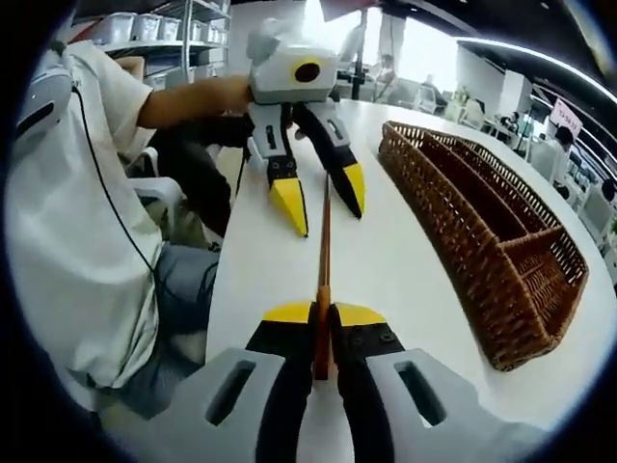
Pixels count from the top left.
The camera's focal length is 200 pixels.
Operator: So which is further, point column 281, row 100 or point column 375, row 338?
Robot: point column 281, row 100
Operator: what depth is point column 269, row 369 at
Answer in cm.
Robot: 5.1 centimeters
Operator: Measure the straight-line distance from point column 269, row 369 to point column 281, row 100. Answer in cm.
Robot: 20.3 centimeters
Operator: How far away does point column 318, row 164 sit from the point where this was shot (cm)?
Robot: 27.4 centimeters
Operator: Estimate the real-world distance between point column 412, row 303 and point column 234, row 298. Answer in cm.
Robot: 12.6 centimeters
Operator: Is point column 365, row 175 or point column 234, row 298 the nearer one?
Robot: point column 234, row 298
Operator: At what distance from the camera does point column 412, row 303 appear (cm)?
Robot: 13.0 centimeters
